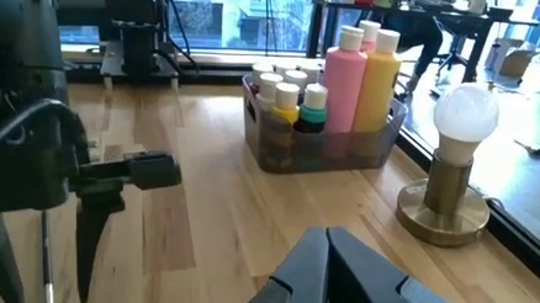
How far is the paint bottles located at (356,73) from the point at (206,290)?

About 11.9 in.

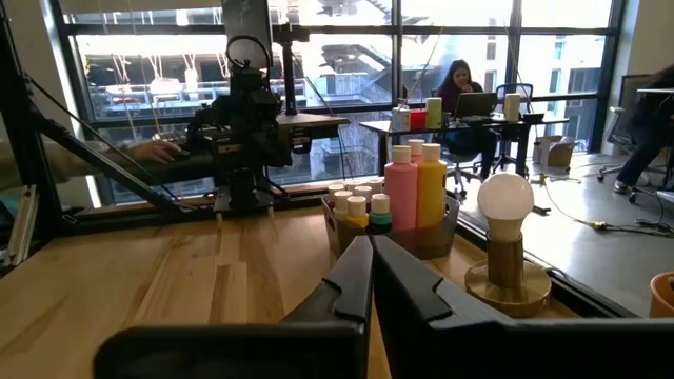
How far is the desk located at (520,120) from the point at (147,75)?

About 129.5 in.

